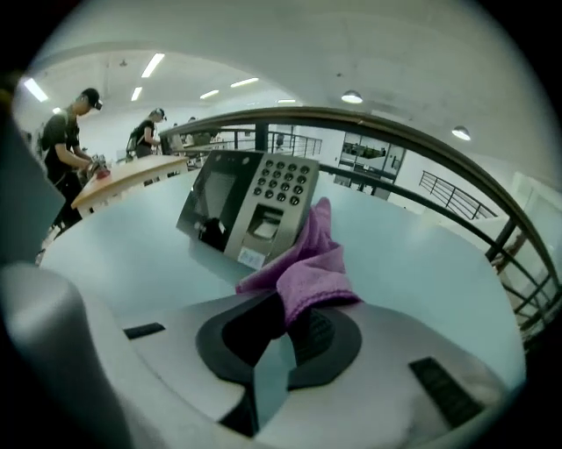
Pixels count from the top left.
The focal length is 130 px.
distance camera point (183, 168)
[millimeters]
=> 824
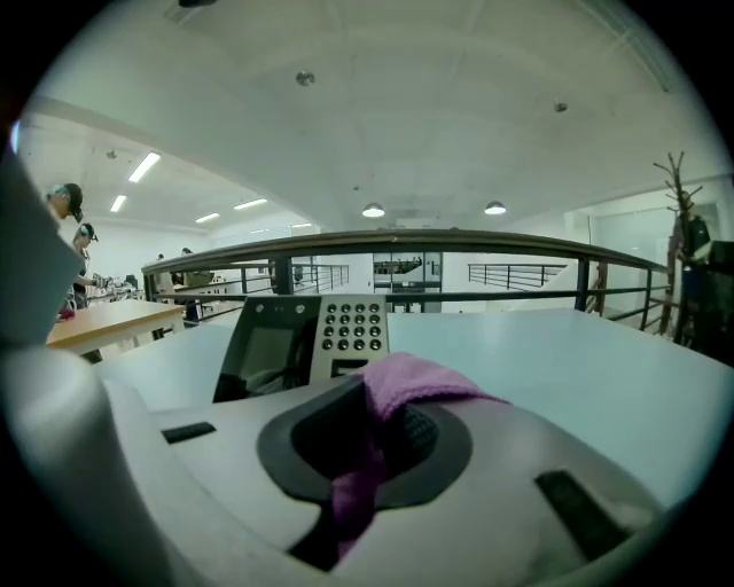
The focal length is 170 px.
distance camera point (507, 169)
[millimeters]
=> 3149
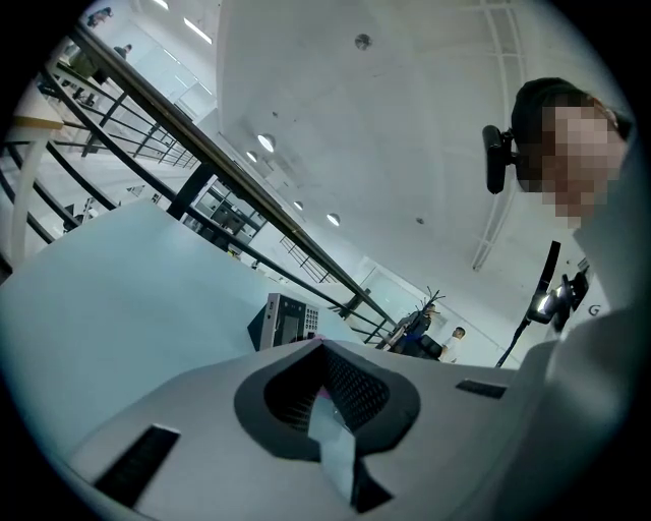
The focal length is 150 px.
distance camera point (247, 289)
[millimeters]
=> 448
